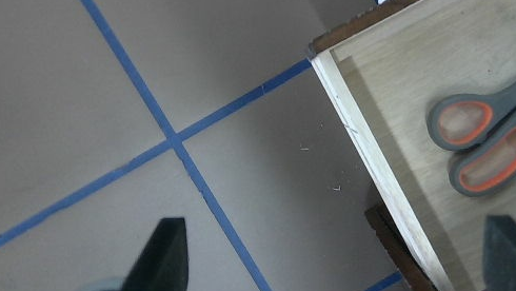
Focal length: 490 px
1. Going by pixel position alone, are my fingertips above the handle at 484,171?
no
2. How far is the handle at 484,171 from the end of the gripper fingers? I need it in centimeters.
about 24 cm
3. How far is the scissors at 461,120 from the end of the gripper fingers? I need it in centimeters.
about 22 cm
